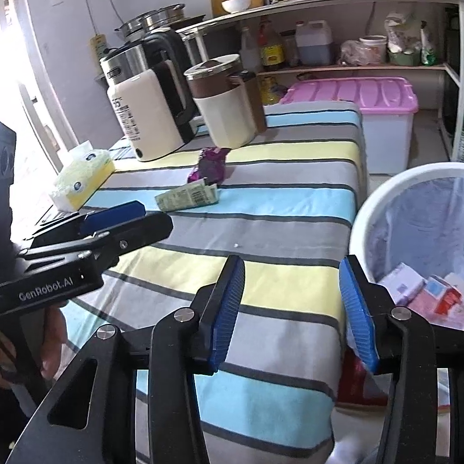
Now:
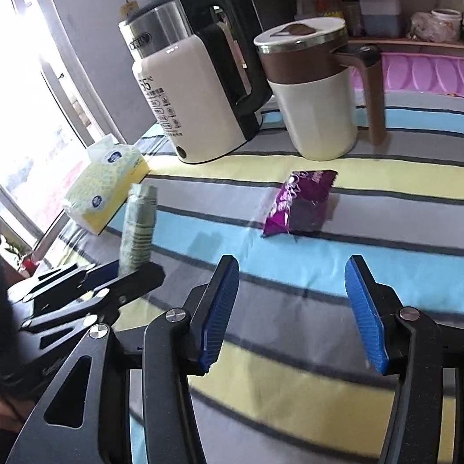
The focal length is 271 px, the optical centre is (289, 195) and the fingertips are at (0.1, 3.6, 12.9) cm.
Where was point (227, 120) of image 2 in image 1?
[171, 128]
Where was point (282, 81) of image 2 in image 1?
[199, 96]
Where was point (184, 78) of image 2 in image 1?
[143, 99]
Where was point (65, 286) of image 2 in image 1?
[65, 228]
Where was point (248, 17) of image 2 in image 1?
[182, 58]
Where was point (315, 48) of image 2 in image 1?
[219, 74]
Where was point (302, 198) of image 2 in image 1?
[204, 160]
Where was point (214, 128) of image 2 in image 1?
[162, 134]
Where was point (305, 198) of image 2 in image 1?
[206, 160]
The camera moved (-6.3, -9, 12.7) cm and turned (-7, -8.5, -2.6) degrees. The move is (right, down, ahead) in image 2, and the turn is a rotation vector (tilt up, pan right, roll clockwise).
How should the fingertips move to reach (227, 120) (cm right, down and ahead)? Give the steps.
Match in image 1: (171, 128)
Lens distortion: too large to triangulate
Depth by eye ≈ 32.7 cm
Right of the camera ≈ -7.8 cm
Down from the camera ≈ -9.5 cm
Offset = (right, down, depth) - fingertips = (-7.8, -9.5, 32.7) - (0.1, 3.6, 12.9) = (-7.9, -13.1, 19.8) cm
Between the fingers? no
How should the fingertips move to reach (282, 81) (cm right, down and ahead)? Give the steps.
Match in image 1: (199, 96)
Lens distortion: too large to triangulate
Depth by eye ≈ 22.6 cm
Right of the camera ≈ -0.7 cm
Down from the camera ≈ -10.2 cm
Offset = (right, down, depth) - fingertips = (-0.7, -10.2, 22.6) - (0.1, 3.6, 12.9) = (-0.8, -13.8, 9.7) cm
Between the fingers? no
